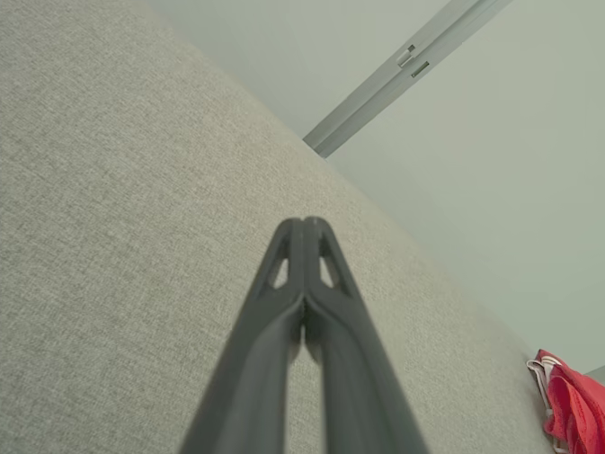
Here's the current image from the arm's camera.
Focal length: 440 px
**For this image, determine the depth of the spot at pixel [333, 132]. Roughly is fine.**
Measured from the camera, the spot at pixel [333, 132] is 33 inches away.

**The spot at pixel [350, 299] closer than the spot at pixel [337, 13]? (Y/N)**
Y

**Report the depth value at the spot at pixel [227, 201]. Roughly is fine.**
From the lens, the spot at pixel [227, 201] is about 12 inches away.

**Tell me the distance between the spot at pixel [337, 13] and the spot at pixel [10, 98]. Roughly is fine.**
The spot at pixel [337, 13] and the spot at pixel [10, 98] are 23 inches apart.

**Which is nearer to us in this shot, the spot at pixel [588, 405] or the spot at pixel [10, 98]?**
Of the spot at pixel [588, 405] and the spot at pixel [10, 98], the camera is closer to the spot at pixel [10, 98].

